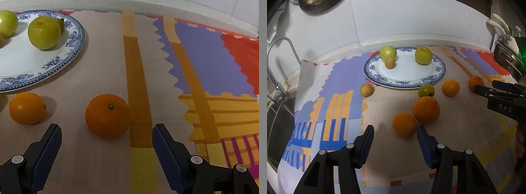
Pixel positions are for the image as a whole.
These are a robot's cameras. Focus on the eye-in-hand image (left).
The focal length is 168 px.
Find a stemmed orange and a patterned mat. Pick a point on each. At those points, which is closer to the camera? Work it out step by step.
Stemmed orange: at (108, 116), depth ≈ 13.7 cm
Patterned mat: at (200, 57), depth ≈ 26.5 cm
Compare the depths: 13.7 < 26.5
Closer to the camera: stemmed orange
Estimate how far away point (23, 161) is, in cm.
6.8
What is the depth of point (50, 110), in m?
0.171
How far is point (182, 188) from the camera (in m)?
0.059
